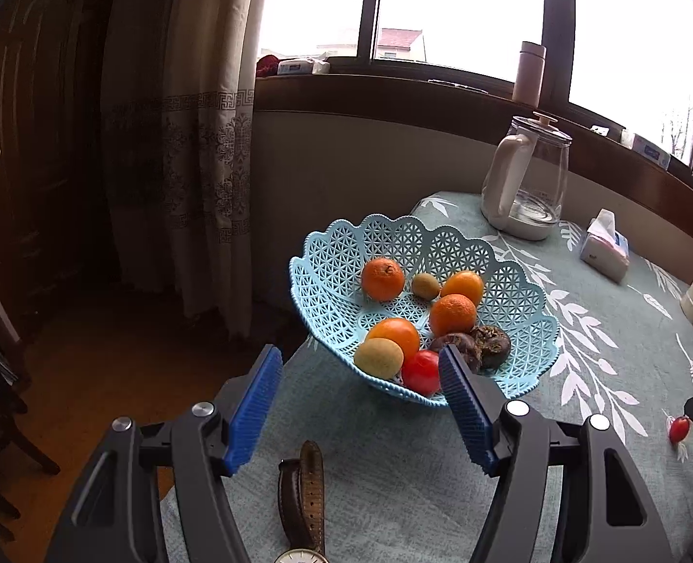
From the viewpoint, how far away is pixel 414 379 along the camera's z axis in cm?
17.6

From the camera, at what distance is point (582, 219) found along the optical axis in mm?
536

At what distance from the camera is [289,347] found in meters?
1.131

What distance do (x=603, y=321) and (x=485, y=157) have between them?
0.468 m

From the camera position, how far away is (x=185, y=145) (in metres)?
0.782

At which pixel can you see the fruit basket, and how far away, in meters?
(327,292), 0.251 meters

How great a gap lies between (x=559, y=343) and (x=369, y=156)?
0.635 metres

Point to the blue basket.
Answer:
(405, 310)

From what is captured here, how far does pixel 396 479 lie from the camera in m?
0.148

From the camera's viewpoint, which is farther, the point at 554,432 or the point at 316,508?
the point at 316,508

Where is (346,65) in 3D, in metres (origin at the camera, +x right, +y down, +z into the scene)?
(-0.008, -0.634, 0.712)

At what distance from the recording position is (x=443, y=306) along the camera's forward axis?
0.739 feet

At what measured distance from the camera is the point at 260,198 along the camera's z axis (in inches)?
37.49

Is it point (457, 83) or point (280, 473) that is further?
point (457, 83)

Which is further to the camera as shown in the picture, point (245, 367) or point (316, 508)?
point (245, 367)

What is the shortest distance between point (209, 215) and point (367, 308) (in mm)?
803

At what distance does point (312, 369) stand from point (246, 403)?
13.5 cm

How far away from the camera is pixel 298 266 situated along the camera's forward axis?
21.7 cm

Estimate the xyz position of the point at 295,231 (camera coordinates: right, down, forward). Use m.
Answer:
(-0.168, -0.162, 0.953)
